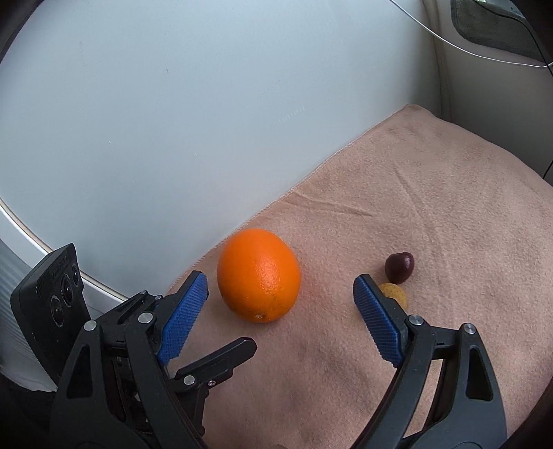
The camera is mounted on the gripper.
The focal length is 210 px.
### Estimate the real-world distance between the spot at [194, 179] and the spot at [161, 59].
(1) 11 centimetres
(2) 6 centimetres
(1)

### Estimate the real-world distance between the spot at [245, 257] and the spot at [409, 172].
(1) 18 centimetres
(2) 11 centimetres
(1)

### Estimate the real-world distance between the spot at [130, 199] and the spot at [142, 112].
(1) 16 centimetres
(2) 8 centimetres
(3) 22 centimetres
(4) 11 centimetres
(2)

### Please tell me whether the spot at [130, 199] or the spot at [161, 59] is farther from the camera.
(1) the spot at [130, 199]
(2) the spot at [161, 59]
(1)

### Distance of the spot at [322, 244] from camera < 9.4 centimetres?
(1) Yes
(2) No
(2)

